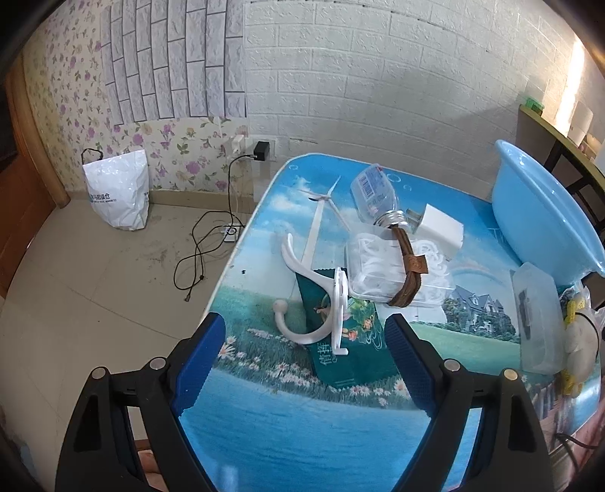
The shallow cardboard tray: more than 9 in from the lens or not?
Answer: Not in view
Compare the depth of the point at (245, 325) and the point at (250, 200). Which is farther?
Answer: point at (250, 200)
Point to the green packet.
Answer: (348, 341)
Out of the white coat hook and the point at (439, 372), which is closer in?
Answer: point at (439, 372)
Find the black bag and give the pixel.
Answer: Black bag not visible
